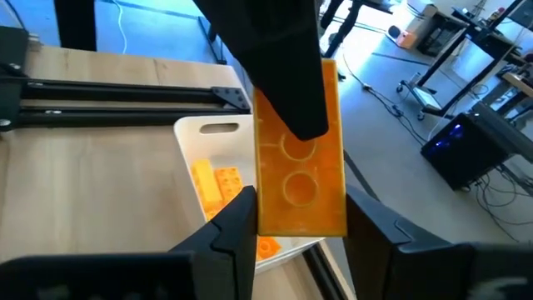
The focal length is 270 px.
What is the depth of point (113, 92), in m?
0.403
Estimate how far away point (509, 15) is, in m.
2.563
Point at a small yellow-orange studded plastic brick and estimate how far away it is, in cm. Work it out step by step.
Pixel: (298, 166)
Edges: (255, 151), (341, 147)
Apparent span = sqrt((341 - 255)**2 + (151 - 147)**2) = 86 px
True span ~ 3.0 cm
Depth = focal length * true span / apparent span = 270 * 3.0 / 86 = 9.4 cm
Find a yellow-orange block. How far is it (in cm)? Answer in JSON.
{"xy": [206, 186], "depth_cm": 33.5}
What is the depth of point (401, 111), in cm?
304.1
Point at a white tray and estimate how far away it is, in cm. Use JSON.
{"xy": [225, 146], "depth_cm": 40.2}
